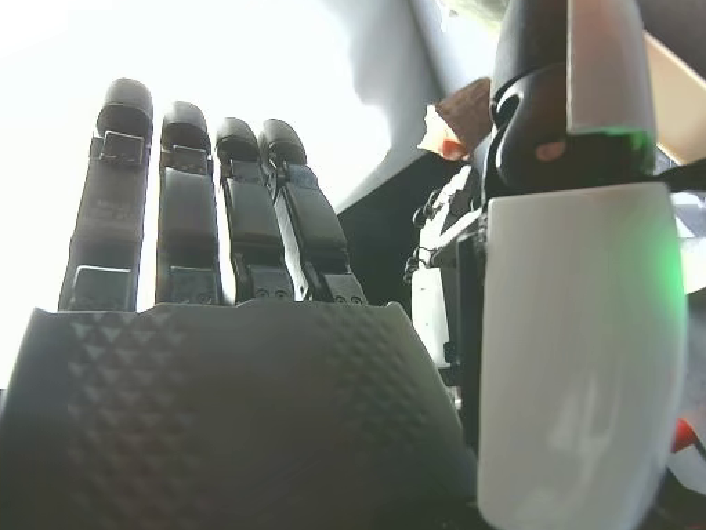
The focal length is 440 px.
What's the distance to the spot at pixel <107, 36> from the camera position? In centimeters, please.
Maybe 39.0 centimeters.
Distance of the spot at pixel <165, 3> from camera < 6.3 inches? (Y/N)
N.
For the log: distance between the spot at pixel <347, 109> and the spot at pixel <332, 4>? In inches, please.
I get 4.8 inches.
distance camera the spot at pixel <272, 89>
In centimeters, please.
The depth is 49.1 centimeters.
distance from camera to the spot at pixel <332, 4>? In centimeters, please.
45.9 centimeters or so.
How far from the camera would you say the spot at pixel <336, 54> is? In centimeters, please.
About 49.7 centimeters.
